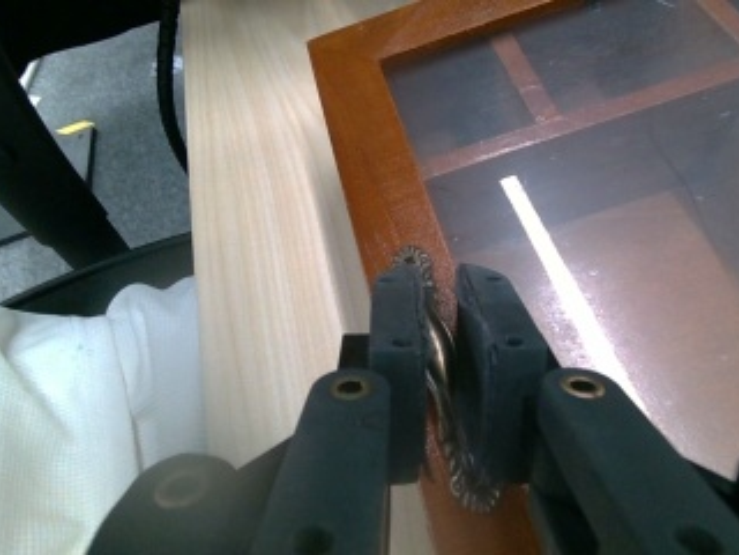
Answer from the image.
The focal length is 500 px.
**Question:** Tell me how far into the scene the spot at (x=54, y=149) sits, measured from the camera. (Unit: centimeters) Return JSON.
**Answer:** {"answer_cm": 37.4}

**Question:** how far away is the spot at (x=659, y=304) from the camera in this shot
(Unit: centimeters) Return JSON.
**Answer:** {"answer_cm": 15.9}

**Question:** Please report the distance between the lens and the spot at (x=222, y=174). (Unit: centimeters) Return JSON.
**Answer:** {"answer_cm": 24.5}

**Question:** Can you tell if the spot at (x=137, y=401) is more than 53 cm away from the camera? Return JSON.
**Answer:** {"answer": false}

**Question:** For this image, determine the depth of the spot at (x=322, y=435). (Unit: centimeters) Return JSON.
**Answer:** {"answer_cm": 6.2}

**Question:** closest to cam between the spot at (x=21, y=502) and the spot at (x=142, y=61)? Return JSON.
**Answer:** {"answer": "spot at (x=21, y=502)"}

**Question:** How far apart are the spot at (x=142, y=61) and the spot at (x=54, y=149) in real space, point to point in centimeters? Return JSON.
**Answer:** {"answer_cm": 126.7}

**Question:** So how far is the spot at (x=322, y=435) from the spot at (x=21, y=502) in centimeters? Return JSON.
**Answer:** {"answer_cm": 23.1}

